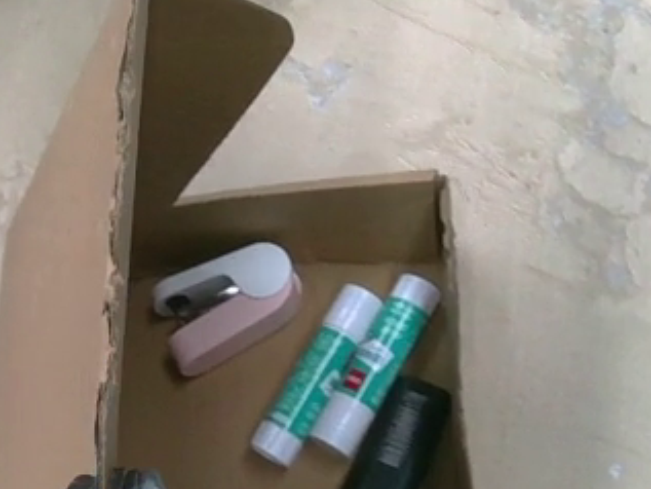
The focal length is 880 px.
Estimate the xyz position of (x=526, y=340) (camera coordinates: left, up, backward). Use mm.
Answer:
(-82, -41, -388)

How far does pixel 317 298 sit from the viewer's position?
1.321ft

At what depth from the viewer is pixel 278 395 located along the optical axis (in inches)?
15.20

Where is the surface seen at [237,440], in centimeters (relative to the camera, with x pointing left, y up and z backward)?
(3.9, -8.6, -38.0)

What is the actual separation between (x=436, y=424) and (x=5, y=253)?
0.767 ft

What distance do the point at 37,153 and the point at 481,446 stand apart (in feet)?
0.91

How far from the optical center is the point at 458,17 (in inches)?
18.42

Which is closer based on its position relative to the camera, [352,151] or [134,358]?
[134,358]

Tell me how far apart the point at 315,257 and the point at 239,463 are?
3.85 inches

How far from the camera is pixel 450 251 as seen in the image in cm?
38.0

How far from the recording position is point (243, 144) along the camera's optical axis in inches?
17.86

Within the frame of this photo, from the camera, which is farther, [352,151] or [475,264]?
[352,151]

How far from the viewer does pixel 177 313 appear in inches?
15.64

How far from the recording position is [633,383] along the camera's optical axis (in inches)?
14.71

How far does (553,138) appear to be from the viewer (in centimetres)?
42.9

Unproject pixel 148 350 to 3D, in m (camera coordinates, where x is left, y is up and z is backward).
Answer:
(0.082, -0.049, -0.400)

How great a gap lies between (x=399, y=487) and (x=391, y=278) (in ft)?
0.32

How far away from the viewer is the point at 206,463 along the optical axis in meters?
0.38

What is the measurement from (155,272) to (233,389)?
6.7 centimetres

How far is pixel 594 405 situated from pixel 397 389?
0.254ft
